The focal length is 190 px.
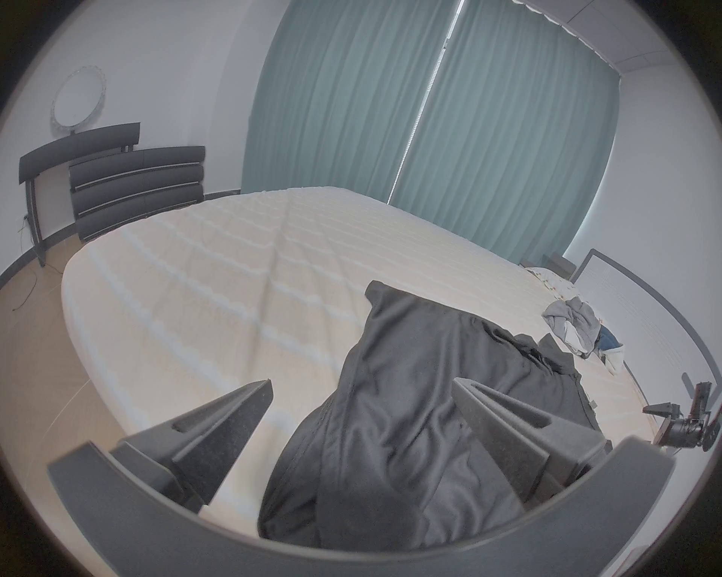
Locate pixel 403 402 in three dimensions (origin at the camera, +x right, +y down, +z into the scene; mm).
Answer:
(44, 116, 177)

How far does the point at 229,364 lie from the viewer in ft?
0.509

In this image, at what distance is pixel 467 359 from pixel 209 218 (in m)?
0.560

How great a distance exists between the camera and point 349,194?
1.126m

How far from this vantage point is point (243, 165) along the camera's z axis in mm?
1713

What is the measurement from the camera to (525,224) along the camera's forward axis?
1296mm

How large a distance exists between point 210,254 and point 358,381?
0.295m

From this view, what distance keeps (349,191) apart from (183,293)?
1240mm

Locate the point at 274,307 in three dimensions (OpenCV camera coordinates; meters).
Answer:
(-0.107, 0.025, 0.231)

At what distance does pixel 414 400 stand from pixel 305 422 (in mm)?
110

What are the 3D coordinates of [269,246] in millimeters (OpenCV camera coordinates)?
(-167, -77, 337)

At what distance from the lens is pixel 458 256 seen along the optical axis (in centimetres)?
72.7

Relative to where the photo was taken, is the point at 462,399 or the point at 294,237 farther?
the point at 294,237

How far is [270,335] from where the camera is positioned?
20.0 cm

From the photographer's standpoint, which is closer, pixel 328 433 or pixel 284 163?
pixel 328 433

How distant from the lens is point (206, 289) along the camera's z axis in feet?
0.696

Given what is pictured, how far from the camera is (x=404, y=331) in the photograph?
0.261 m

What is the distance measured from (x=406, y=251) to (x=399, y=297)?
0.922ft

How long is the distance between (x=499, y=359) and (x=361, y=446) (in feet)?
0.896

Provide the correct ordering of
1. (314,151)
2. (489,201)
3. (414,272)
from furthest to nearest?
(314,151) > (489,201) > (414,272)

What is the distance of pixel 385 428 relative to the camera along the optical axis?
0.149 m

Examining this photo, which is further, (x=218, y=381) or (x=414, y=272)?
(x=414, y=272)

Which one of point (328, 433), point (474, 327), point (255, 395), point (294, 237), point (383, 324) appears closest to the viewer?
point (255, 395)
